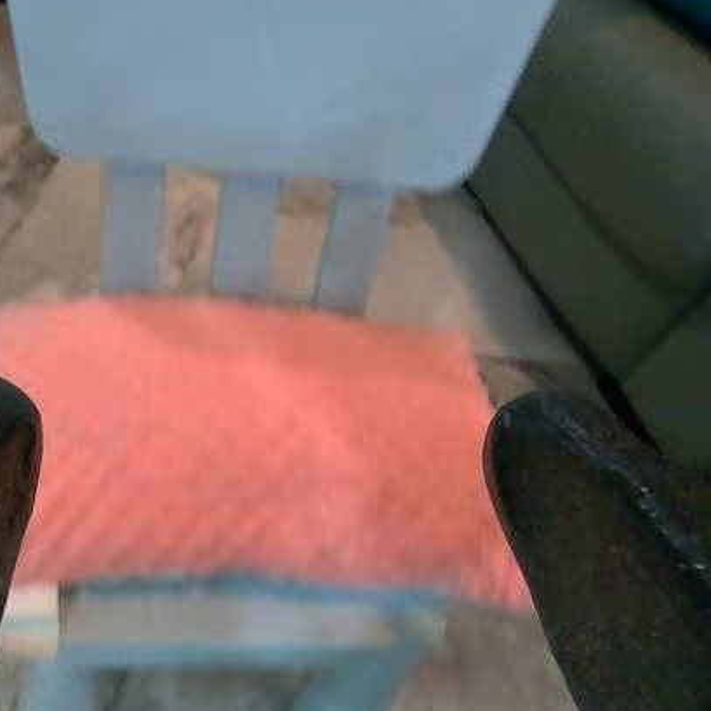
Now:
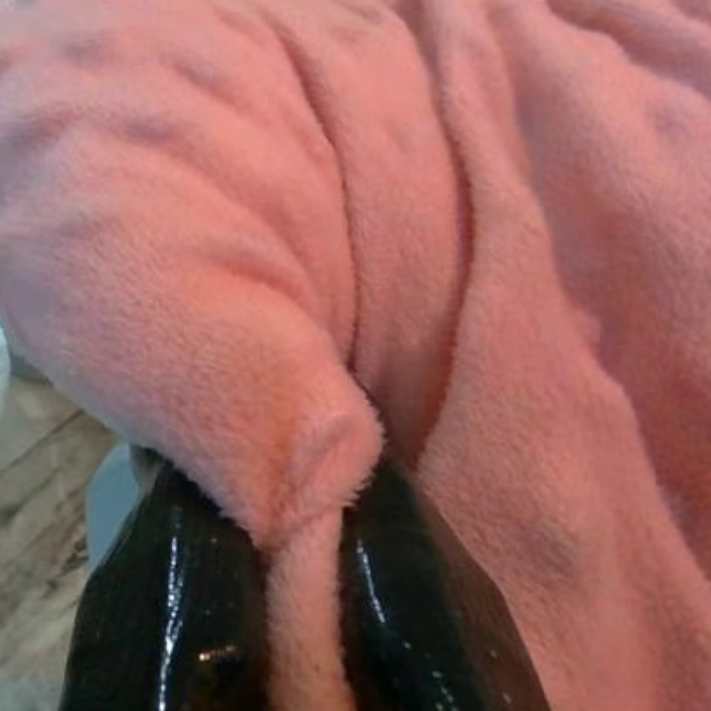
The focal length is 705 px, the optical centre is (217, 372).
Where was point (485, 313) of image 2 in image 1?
out of view
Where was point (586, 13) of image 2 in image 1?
out of view
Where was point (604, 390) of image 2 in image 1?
out of view
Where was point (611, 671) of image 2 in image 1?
out of view
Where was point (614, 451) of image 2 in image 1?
out of view
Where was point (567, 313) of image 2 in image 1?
out of view
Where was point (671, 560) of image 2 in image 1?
out of view
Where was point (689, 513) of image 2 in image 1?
out of view
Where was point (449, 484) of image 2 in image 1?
out of view
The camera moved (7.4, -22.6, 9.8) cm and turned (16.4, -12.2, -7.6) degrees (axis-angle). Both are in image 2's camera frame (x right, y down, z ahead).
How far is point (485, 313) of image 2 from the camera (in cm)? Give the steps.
In image 1: out of view, so can't triangulate
Depth ≈ 9.0 cm
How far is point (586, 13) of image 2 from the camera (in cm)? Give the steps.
In image 1: out of view, so can't triangulate
Depth ≈ 11.8 cm
